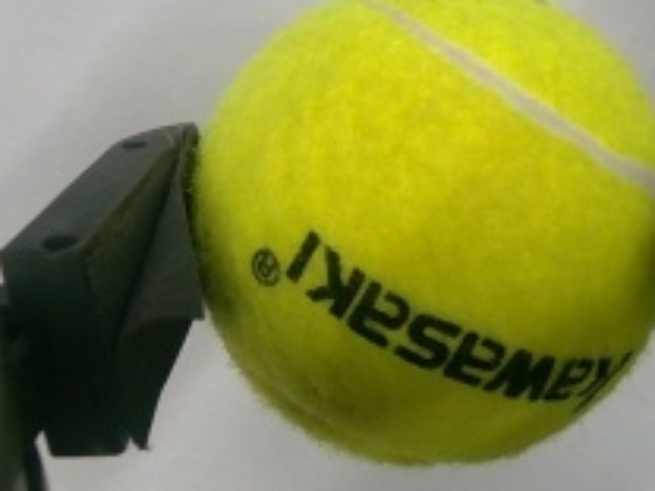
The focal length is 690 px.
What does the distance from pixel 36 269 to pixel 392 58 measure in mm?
41

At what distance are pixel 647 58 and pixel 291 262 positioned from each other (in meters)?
0.150

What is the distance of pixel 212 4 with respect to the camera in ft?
0.566

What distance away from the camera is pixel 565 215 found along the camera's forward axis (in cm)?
6.5

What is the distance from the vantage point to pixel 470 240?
0.208ft

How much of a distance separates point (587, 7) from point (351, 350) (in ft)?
0.472

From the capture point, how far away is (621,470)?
209 mm

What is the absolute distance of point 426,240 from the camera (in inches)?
2.50

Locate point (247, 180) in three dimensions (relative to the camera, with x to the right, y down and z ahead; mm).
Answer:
(-9, -7, 76)

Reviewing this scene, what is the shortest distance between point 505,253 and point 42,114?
149mm

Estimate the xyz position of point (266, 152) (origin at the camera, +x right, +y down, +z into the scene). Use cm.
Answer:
(-0.6, -1.0, 7.4)

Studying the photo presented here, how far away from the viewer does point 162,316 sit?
7.8 centimetres

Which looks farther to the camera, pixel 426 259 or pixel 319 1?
pixel 319 1

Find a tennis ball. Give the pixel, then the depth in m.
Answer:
[439,215], 0.063 m

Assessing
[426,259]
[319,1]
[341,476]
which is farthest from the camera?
[341,476]

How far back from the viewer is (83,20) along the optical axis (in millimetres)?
173

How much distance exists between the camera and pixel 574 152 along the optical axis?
65 millimetres

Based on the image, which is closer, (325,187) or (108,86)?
(325,187)
